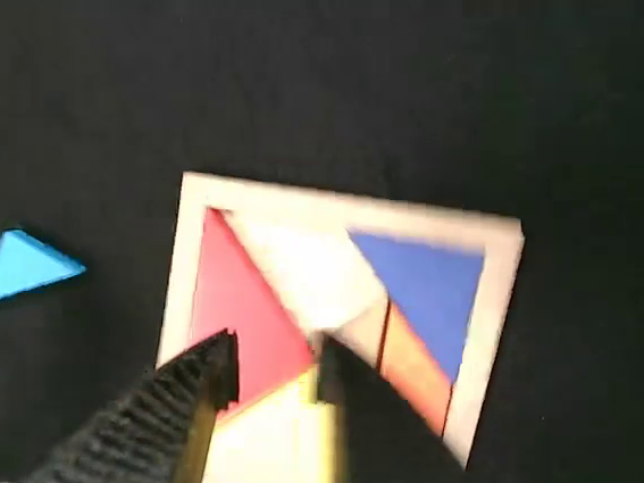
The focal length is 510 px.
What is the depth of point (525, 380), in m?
0.183
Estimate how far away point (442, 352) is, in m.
0.181
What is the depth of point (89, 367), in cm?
20.0
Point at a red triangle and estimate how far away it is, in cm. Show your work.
Position in the image: (236, 300)
Edges: (201, 255), (275, 389)
Apparent size = √((275 - 201)² + (389 - 255)²) = 153 px
Physical size ≈ 5.7 cm
Distance = focal length · physical size / apparent size = 510 · 5.7 / 153 = 19.0 cm
